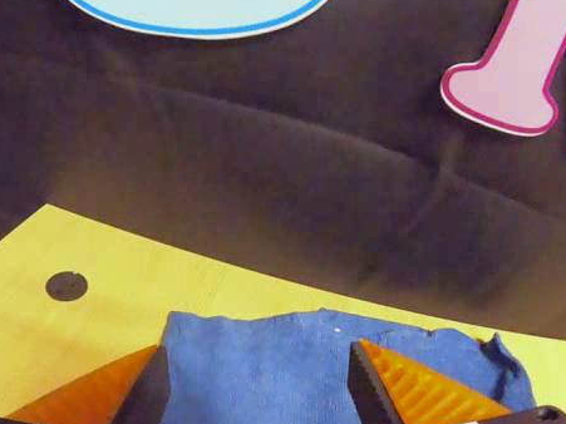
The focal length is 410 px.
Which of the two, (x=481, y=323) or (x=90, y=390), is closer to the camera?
(x=90, y=390)

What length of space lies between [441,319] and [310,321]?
8.09 inches

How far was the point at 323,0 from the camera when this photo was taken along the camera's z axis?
0.25 meters

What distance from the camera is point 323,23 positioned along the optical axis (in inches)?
10.57

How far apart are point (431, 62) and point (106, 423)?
1.028 feet

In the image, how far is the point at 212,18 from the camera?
0.899 feet

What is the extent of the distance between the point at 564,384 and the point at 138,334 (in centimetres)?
64.9

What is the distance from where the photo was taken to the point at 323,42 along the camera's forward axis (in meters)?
0.28

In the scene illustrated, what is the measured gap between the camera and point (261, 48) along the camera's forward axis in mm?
294

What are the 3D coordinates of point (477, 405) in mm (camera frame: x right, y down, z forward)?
(56, 61, 91)

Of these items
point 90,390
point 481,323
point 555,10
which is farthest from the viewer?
point 481,323

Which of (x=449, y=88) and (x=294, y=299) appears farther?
(x=294, y=299)

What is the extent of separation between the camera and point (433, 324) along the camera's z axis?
20.59 inches

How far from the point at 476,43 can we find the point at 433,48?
0.114 ft

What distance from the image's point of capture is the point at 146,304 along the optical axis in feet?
1.50

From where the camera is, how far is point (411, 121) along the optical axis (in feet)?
1.04

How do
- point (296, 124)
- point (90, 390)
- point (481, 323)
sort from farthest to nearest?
point (481, 323) > point (296, 124) > point (90, 390)

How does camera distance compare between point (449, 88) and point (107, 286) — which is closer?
point (449, 88)

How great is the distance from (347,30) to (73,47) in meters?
0.25

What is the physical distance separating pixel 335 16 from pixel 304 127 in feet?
0.37

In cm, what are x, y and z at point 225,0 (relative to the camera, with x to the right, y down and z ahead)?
(-4.1, -18.2, 26.3)

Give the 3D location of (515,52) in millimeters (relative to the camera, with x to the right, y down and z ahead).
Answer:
(175, -135, 241)

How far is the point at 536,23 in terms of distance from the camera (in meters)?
0.22
